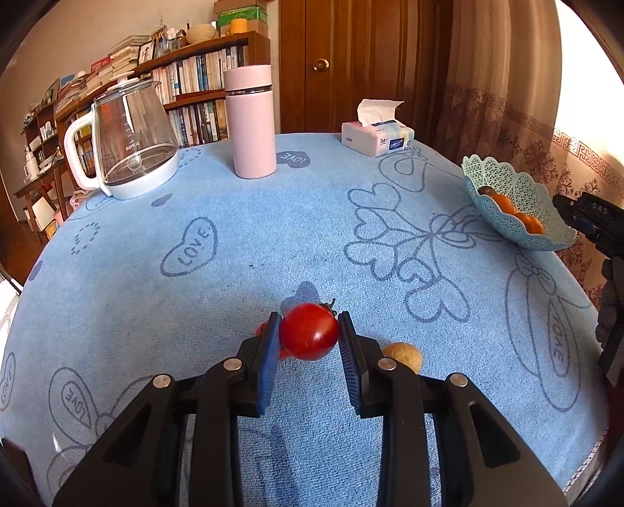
I want to know how far the blue tablecloth at column 242, row 233 is from the camera.
[A] 13.3 cm [B] 23.4 cm
B
What's the depth of the red tomato at column 309, row 331 in this frame?
[A] 10.6 cm [B] 5.8 cm
A
Could you check if the spot at pixel column 353, row 178 is closer to the camera than 50 cm?
[A] No [B] Yes
B
From where the camera sits, does the tissue box at column 376, row 134 lie nearer than the small tan fruit at column 403, row 354?
[A] Yes [B] No
B
how far the wooden door at column 351, row 58 from the blue tablecloth at column 242, row 233
[A] 69.8 cm [B] 112.5 cm [C] 181.3 cm
B
What's the depth to the wooden door at column 351, row 58?
[A] 52.2 cm [B] 133.1 cm [C] 83.4 cm
C
Who's closer to the camera, the pink flask at column 251, row 121 or the spot at pixel column 411, row 114?
[A] the spot at pixel column 411, row 114 [B] the pink flask at column 251, row 121
B
From the viewpoint of this shot, is the spot at pixel column 195, row 65 under 40 cm away?
[A] No [B] Yes
A
